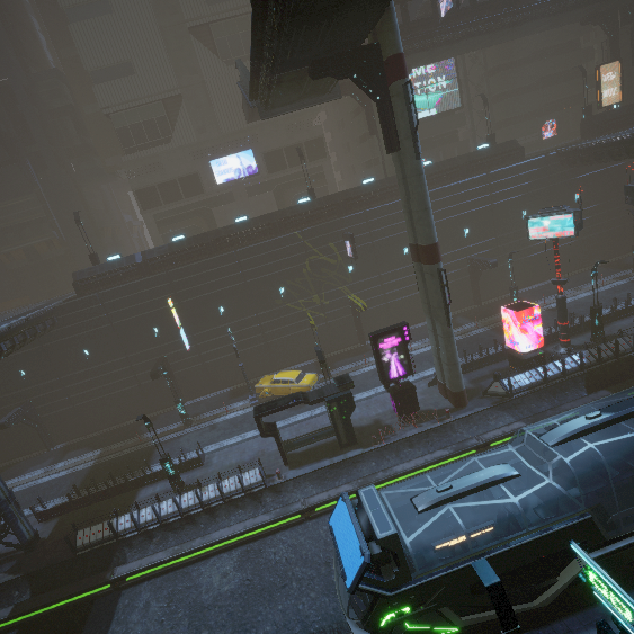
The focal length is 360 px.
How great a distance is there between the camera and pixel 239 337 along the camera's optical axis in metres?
32.7

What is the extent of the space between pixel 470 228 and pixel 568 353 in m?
15.7

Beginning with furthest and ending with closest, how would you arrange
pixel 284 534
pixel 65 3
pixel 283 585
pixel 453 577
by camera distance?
pixel 65 3
pixel 284 534
pixel 283 585
pixel 453 577

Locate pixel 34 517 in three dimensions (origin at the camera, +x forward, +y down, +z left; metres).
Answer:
(23.10, 13.09, 18.53)

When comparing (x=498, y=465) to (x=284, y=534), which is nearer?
(x=498, y=465)

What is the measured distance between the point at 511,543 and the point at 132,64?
51.2 m

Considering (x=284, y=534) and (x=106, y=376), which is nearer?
(x=284, y=534)

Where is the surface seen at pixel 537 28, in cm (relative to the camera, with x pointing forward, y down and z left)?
(3465, -2755, -2097)

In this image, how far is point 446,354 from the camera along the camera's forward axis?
21240mm

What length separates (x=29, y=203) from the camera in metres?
39.0

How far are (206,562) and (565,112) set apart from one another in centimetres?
5770

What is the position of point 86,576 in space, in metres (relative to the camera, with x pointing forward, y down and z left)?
(18.75, 13.58, 12.16)

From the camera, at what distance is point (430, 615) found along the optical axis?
11.4 metres

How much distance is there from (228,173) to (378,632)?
43179 mm

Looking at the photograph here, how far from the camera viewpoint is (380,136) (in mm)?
34011

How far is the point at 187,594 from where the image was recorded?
16736mm

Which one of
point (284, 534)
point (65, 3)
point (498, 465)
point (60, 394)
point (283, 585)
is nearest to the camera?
point (498, 465)

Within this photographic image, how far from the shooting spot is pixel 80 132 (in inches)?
1632

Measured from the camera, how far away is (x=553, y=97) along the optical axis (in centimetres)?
4360

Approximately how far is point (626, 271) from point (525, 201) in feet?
36.2

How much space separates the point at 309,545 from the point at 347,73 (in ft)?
74.5

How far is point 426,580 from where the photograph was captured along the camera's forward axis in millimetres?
10450

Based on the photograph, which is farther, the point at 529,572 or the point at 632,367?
the point at 632,367
